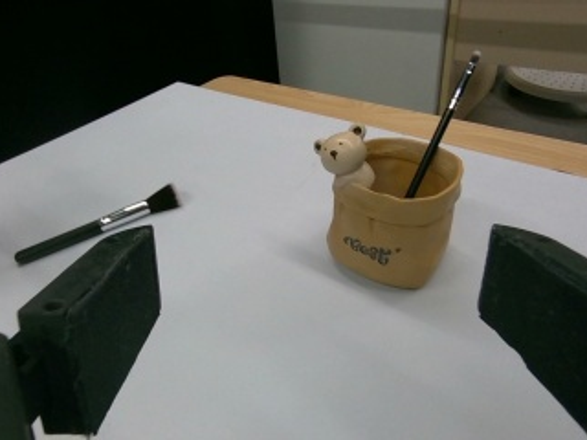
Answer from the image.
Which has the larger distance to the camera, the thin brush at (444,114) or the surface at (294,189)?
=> The more distant is the surface at (294,189).
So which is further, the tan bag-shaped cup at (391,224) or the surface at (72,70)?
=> The surface at (72,70) is the more distant one.
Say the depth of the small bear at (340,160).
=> Looks like 9.1 in.
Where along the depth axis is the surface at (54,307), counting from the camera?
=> Around 2.5 in.
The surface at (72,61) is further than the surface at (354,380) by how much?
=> Just about 37.6 in.
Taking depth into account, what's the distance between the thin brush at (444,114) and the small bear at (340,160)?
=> It comes to 3.1 in.
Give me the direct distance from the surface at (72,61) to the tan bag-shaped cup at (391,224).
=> ~50.5 in
